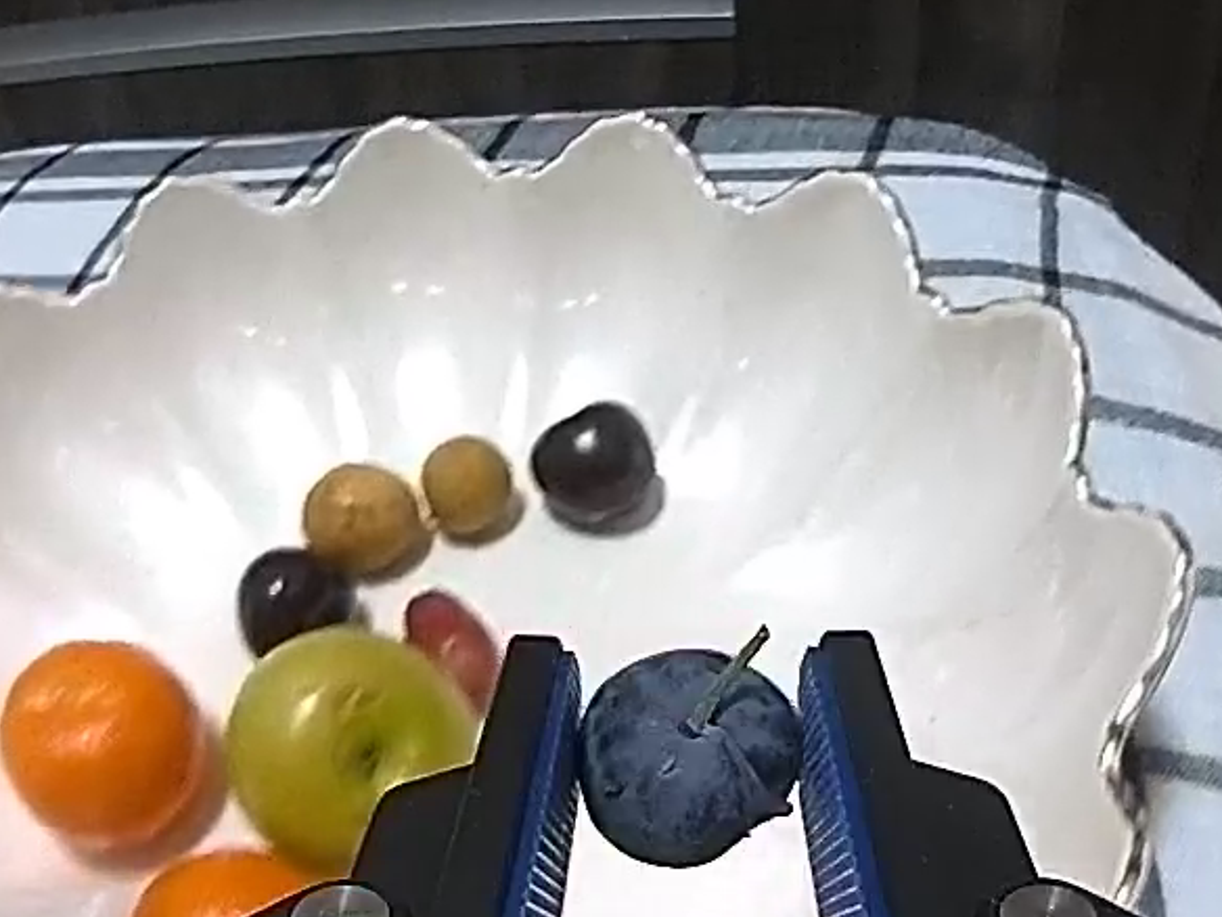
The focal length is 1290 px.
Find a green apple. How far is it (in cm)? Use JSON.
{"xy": [337, 712], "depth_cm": 21.3}
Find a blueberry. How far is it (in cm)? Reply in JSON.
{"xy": [674, 788], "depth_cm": 10.8}
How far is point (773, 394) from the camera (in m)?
0.30
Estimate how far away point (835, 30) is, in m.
0.68
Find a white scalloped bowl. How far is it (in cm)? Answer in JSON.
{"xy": [861, 449], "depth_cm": 28.3}
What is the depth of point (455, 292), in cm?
32.9
